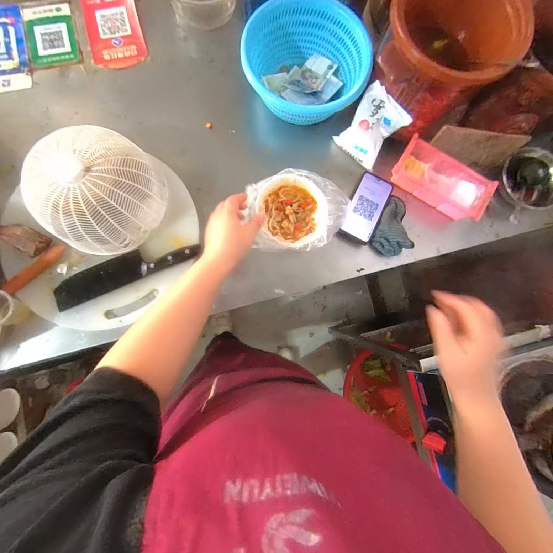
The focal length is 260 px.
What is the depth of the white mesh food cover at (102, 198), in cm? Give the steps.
Edge pixels: (20, 193), (168, 193)
True size across the view ≈ 27.5 cm
Apparent size = 168 - 20 = 148 px
Distance = focal length × true size / apparent size = 260 × 27.5 / 148 = 48.3 cm
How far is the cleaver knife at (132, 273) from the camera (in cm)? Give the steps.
Edge pixels: (55, 301), (199, 244)
True size across the view ≈ 31.0 cm
Apparent size = √((199 - 55)² + (301 - 244)²) = 155 px
Distance = focal length × true size / apparent size = 260 × 31.0 / 155 = 52.0 cm
